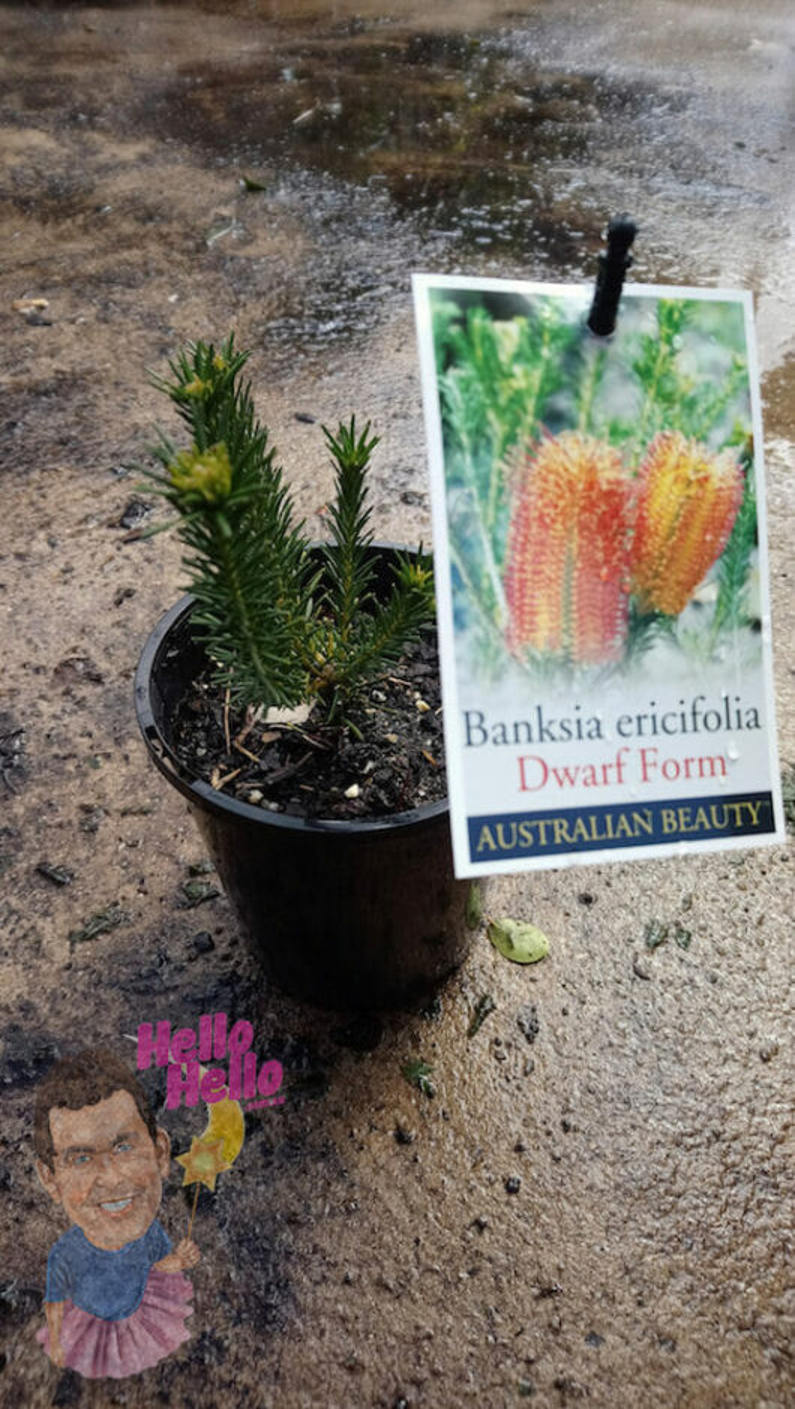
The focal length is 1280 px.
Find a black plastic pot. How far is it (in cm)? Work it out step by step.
Pixel: (315, 870)
Opposite edges: (140, 663), (432, 991)
Apparent size = √((432 - 140)² + (991 - 663)²) = 439 px
Actual size ≈ 13.4 cm
Distance from the camera = focal length · actual size / apparent size = 1280 · 13.4 / 439 = 39.1 cm
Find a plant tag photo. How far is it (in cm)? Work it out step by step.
Pixel: (599, 571)
Opposite edges: (576, 288), (621, 859)
Apparent size = √((621 - 576)² + (859 - 288)²) = 573 px
Actual size ≈ 12.4 cm
Distance from the camera = focal length · actual size / apparent size = 1280 · 12.4 / 573 = 27.7 cm
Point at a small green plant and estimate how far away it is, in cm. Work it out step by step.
Pixel: (269, 550)
Opposite edges: (179, 355), (350, 694)
Apparent size = √((350 - 179)² + (694 - 355)²) = 380 px
Actual size ≈ 9.9 cm
Distance from the camera = focal length · actual size / apparent size = 1280 · 9.9 / 380 = 33.3 cm
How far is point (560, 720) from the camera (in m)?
0.277
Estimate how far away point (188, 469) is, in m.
0.279
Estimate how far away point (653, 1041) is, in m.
0.428
